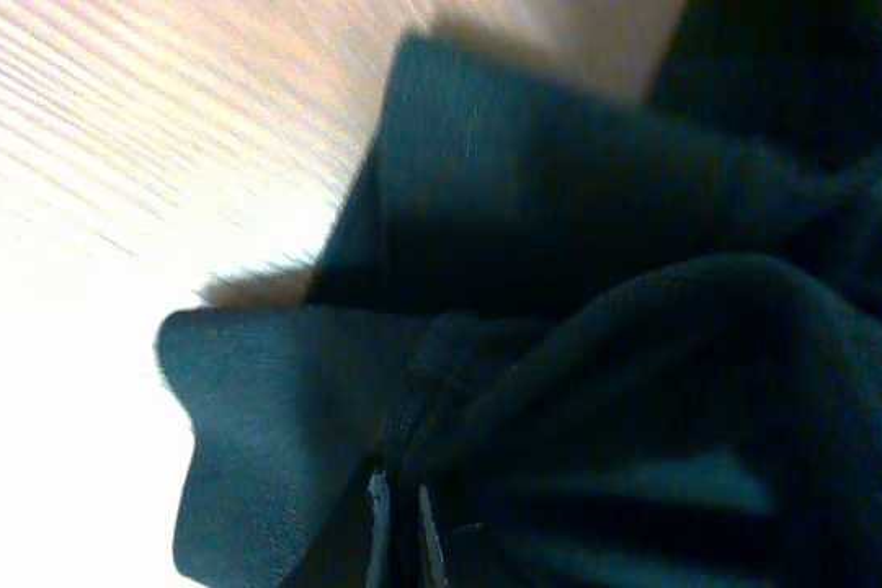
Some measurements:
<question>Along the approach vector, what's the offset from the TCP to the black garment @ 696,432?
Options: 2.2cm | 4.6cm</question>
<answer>2.2cm</answer>
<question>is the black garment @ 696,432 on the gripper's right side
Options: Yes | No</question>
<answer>Yes</answer>
